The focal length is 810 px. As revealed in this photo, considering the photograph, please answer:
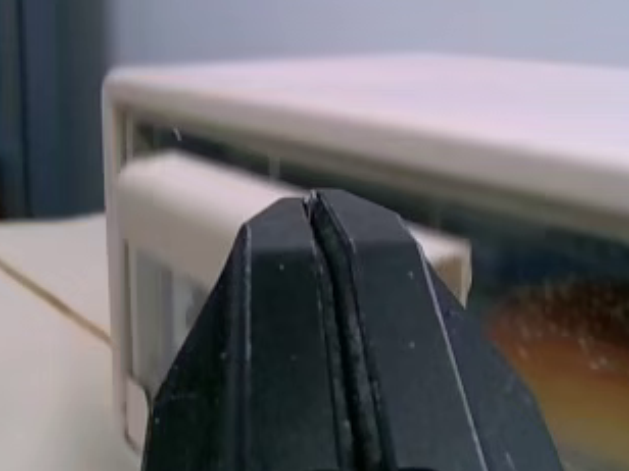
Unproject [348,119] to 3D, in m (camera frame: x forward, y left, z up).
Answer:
(0.253, -0.010, 0.037)

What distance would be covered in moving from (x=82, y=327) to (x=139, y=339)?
21.4 centimetres

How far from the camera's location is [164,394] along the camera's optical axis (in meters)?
0.067

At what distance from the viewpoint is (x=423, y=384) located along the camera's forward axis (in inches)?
2.52

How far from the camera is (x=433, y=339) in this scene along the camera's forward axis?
0.223 feet

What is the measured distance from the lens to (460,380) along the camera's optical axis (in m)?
0.065

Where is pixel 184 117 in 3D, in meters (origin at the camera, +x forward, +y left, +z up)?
(0.315, 0.052, 0.047)

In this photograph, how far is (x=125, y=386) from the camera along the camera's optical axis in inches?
13.65

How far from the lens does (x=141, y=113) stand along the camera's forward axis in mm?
329

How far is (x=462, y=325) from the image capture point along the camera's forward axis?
0.070 m

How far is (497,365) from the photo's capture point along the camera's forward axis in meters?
0.068

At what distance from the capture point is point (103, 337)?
51.1 centimetres

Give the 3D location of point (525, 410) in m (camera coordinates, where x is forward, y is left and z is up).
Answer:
(0.065, -0.016, -0.014)

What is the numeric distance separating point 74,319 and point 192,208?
33.8cm
